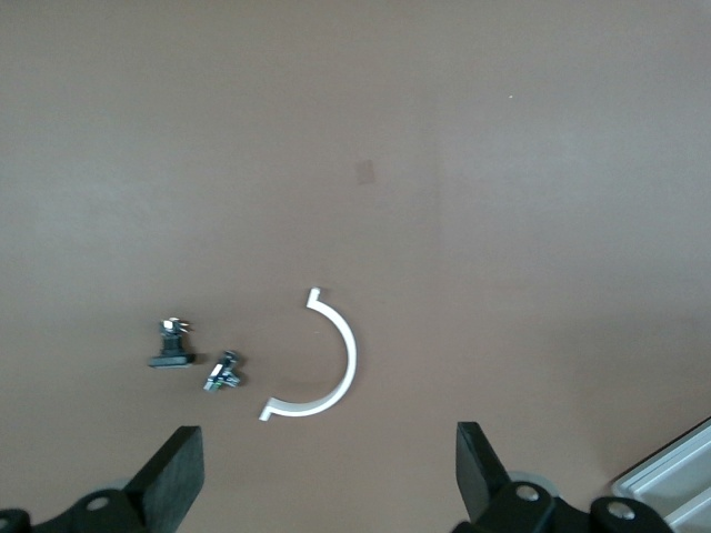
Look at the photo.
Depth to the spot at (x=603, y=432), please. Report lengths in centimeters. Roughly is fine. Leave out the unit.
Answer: 60
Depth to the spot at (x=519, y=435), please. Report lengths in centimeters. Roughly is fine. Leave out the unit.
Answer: 60
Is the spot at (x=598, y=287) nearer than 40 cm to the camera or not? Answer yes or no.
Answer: no
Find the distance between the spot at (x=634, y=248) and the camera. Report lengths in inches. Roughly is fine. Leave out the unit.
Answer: 23
